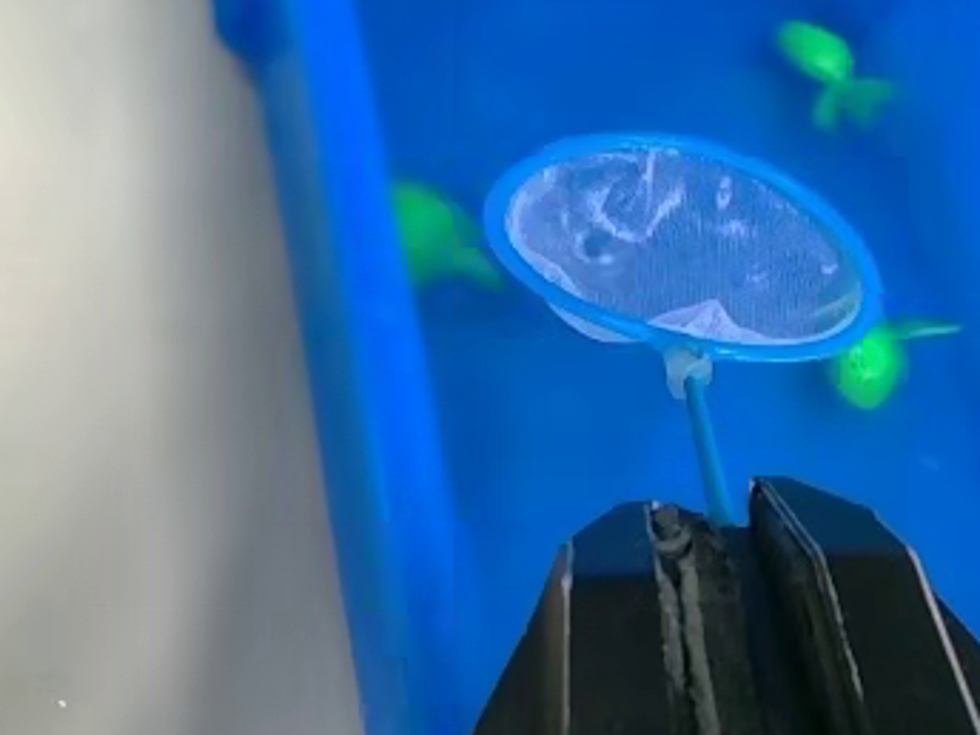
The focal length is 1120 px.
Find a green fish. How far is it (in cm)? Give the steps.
Location: (816, 49)
Edges: (778, 34), (871, 122)
Apparent size = sqrt((871 - 778)^2 + (122 - 34)^2) = 128 px
Actual size: about 3.4 cm
Distance from the camera = focal length * actual size / apparent size = 1120 * 3.4 / 128 = 29.8 cm
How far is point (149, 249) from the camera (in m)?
0.228
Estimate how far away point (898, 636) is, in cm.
6.7
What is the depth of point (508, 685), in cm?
6.8
